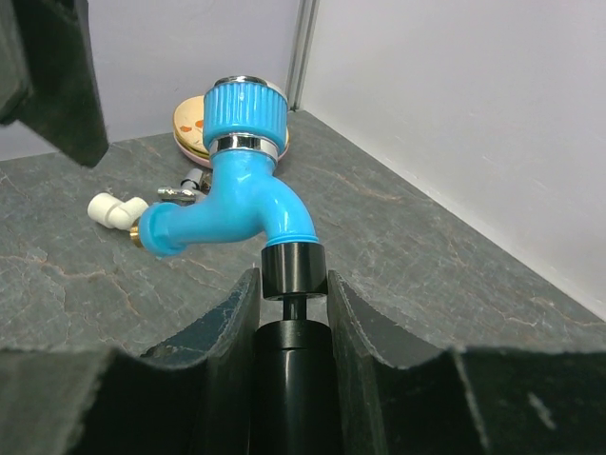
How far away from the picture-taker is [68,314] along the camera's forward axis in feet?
1.226

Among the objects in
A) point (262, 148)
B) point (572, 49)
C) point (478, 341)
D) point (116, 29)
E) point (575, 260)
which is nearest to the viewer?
point (262, 148)

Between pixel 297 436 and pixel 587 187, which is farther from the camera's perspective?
pixel 587 187

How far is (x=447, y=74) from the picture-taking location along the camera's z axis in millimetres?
614

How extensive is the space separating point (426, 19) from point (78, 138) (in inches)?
24.93

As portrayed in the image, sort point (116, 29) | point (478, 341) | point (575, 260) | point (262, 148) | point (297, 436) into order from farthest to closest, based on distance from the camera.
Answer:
point (116, 29)
point (575, 260)
point (478, 341)
point (262, 148)
point (297, 436)

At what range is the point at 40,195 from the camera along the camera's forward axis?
49.3cm

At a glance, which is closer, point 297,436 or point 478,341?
point 297,436

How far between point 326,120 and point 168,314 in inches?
23.29

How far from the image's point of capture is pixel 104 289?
40.2 cm

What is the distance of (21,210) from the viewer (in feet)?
1.534

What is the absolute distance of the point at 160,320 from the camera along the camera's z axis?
1.275ft

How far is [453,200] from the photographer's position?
0.666 m

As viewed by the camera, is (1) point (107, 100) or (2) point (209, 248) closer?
(2) point (209, 248)

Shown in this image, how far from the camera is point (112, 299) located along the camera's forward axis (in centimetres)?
39.6

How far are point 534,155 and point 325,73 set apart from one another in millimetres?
457

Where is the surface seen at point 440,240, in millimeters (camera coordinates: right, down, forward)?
(217, 20, 584)

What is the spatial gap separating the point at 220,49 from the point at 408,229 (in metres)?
0.499

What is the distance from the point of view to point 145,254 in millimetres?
451

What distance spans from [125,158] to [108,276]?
24.9cm

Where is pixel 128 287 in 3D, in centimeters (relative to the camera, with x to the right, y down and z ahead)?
(-19.4, 6.7, 41.1)

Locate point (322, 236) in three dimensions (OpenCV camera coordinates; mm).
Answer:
(27, 13, 537)

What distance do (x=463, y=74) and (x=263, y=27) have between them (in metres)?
0.406
